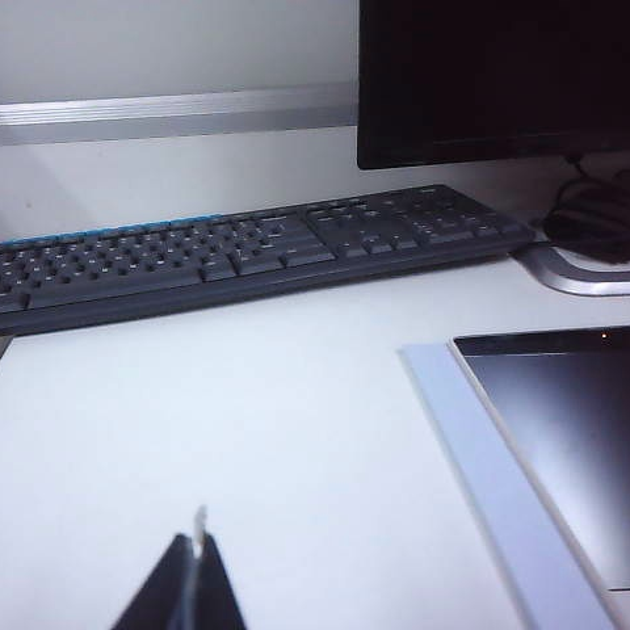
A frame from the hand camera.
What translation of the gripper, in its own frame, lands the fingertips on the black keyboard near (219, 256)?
left: 1.9 cm, down: 8.8 cm, forward: 32.5 cm
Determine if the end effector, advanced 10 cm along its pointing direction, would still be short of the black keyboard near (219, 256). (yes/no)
yes
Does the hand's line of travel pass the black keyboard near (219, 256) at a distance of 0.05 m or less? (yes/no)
no
